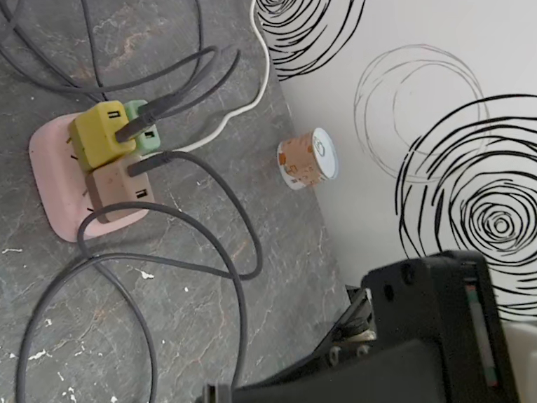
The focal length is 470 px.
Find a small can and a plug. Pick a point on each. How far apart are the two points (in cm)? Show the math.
Small can: at (310, 163), depth ≈ 68.0 cm
Plug: at (94, 125), depth ≈ 36.4 cm
Difference in the image plane ≈ 23.4 cm
Depth difference = 68.0 - 36.4 = 31.6 cm
Straight-line distance = √(difference in the image plane² + depth difference²) = √(23.4² + 31.6²) = 39.3 cm
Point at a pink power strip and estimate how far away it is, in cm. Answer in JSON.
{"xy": [62, 183], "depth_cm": 36.6}
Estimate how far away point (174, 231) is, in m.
0.49
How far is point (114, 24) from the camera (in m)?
0.51
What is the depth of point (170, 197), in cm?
50.3
